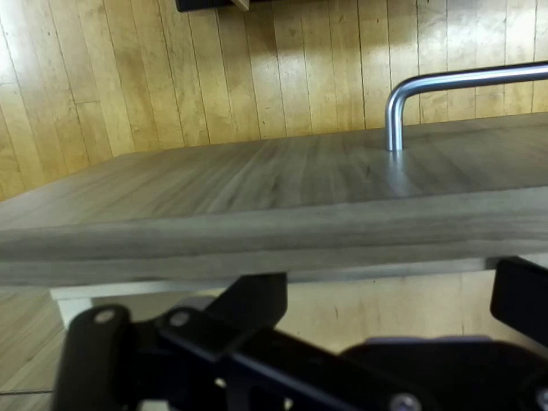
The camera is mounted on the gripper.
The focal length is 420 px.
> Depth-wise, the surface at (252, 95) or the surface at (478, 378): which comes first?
the surface at (478, 378)
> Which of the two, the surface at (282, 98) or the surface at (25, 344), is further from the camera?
the surface at (282, 98)
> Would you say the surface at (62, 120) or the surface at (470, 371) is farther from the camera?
the surface at (62, 120)
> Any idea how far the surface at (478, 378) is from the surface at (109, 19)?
99.1 cm
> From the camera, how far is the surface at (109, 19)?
89.1 cm
